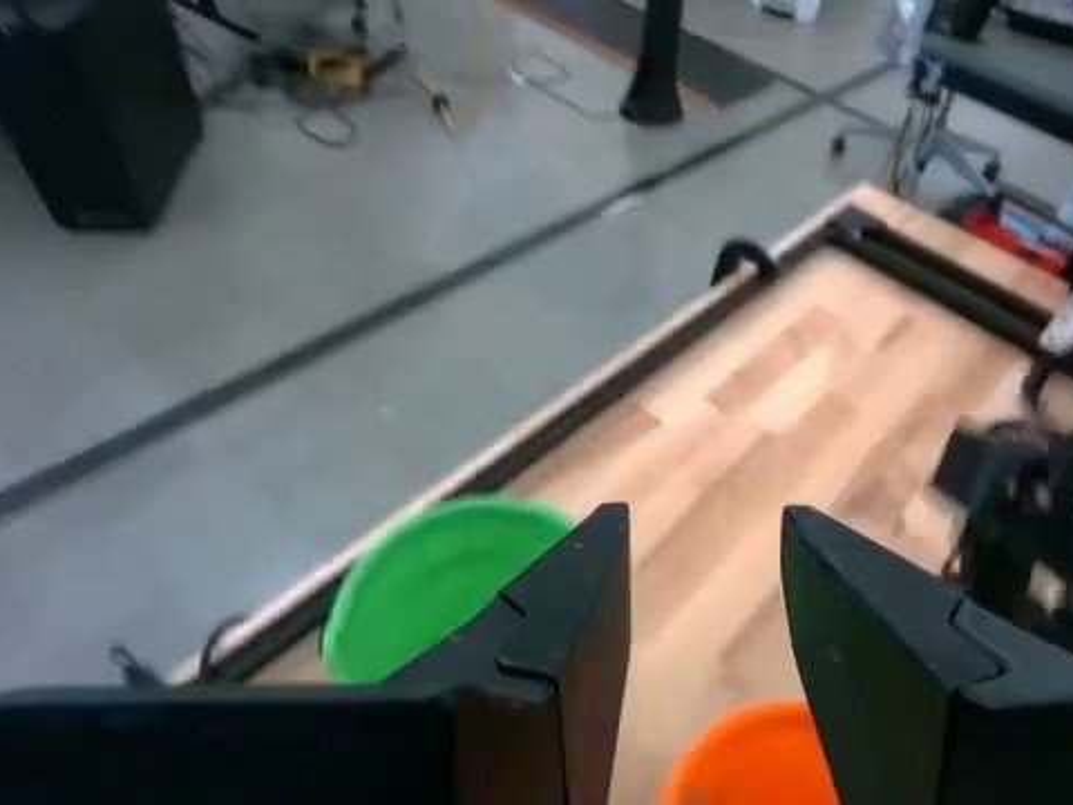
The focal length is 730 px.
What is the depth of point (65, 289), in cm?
189.8
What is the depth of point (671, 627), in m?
0.565
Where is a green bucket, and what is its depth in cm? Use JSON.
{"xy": [450, 557], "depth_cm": 47.3}
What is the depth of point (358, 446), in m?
1.671
